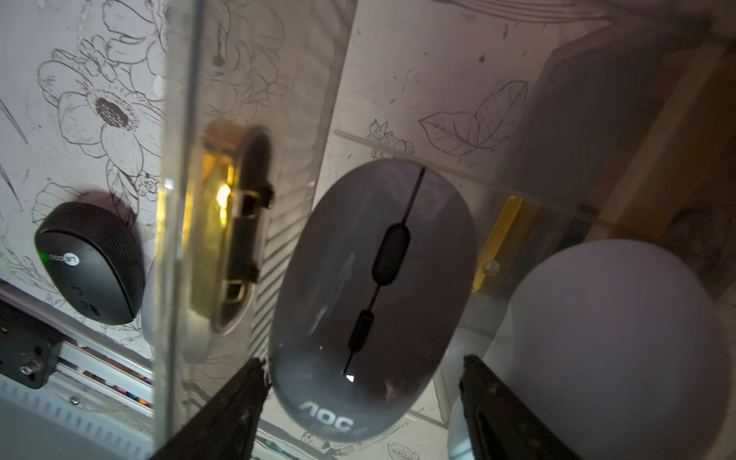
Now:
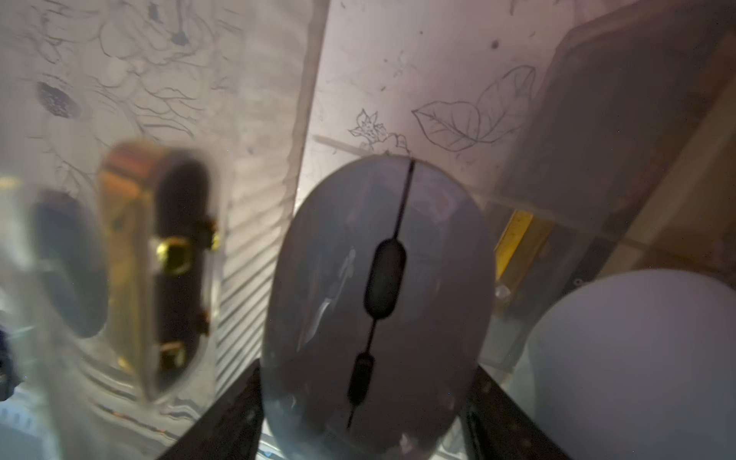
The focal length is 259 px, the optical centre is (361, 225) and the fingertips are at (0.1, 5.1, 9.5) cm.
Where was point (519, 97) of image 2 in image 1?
[513, 108]
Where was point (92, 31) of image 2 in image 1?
[141, 54]
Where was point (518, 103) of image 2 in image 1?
[512, 113]
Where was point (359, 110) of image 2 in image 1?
[372, 120]
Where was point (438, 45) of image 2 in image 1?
[441, 64]
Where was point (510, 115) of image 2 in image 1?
[505, 123]
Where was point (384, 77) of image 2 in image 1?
[393, 91]
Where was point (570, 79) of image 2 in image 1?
[558, 92]
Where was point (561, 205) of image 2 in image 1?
[547, 193]
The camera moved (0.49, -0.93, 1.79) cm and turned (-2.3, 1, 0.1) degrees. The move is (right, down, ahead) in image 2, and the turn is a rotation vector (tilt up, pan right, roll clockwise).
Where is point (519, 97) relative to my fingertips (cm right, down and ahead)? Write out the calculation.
Match in image 1: (513, 108)
Lens distortion: small
With the camera's turn undone = (513, 108) rotated by (2.3, -1, -0.1) degrees = (510, 96)
Parallax in x = 510 - 519 = -9 px, too small to triangulate
Estimated depth ≈ 14.4 cm
Right of the camera ≈ 8.8 cm
Down from the camera ≈ -6.7 cm
Offset = (right, down, depth) - fingertips = (8.8, -6.7, 14.4) - (0.1, 5.1, 9.5) = (8.7, -11.8, 4.9) cm
Between the fingers? no
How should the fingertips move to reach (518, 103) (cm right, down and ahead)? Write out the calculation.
Match in image 1: (512, 113)
Lens distortion: small
With the camera's turn undone = (512, 113) rotated by (2.3, -1, -0.1) degrees = (508, 101)
Parallax in x = 508 - 518 = -10 px
Pixels from centre = 508 - 361 = 147 px
Depth = (focal length * move right - pixels from centre * move ahead) / parallax = (259 * 0.49 - 147 * 1.79) / (-10) = (126.91 - 263.13) / (-10) = -136.22 / (-10) = 13.6 cm
Right of the camera ≈ 8.2 cm
Down from the camera ≈ -6.0 cm
Offset = (right, down, depth) - fingertips = (8.2, -6.0, 13.6) - (0.1, 5.1, 9.5) = (8.1, -11.1, 4.1) cm
Between the fingers? no
